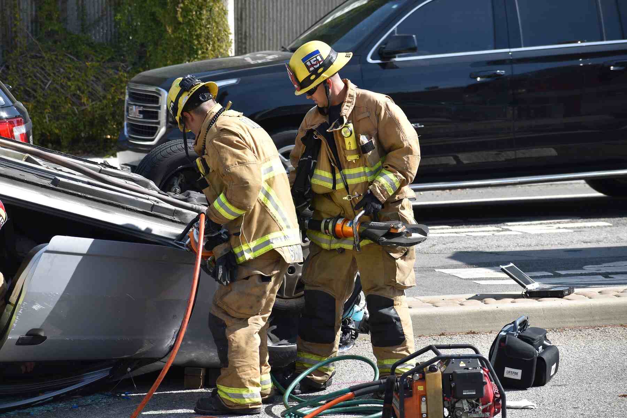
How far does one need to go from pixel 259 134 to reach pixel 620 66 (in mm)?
7790

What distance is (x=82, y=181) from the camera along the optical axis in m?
7.61

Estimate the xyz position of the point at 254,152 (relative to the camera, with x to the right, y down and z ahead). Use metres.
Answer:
(-0.27, -0.26, 7.09)

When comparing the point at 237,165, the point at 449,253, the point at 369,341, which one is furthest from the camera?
the point at 449,253

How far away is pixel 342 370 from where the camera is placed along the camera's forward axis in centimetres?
837

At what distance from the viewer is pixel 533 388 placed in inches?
302

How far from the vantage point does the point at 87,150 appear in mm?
24375

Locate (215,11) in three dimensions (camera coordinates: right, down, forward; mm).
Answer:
(-1556, -3121, 24437)

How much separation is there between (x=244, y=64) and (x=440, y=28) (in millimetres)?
1873

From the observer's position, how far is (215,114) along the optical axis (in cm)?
722

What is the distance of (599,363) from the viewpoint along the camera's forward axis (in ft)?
27.3

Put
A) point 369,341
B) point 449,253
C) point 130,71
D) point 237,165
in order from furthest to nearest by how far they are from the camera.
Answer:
1. point 130,71
2. point 449,253
3. point 369,341
4. point 237,165

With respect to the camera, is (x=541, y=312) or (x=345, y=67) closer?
(x=541, y=312)

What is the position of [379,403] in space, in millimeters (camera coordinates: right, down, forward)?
(306, 903, 7172)

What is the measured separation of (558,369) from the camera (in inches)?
323

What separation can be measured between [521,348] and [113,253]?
6.76ft

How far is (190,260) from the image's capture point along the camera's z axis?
23.9 ft

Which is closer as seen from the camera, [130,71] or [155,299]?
[155,299]

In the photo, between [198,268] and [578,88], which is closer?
[198,268]

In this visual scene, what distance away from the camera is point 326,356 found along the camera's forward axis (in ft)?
25.4

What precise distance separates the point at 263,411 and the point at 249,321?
493 mm

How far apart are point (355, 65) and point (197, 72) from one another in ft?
4.76

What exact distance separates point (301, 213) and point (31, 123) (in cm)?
505
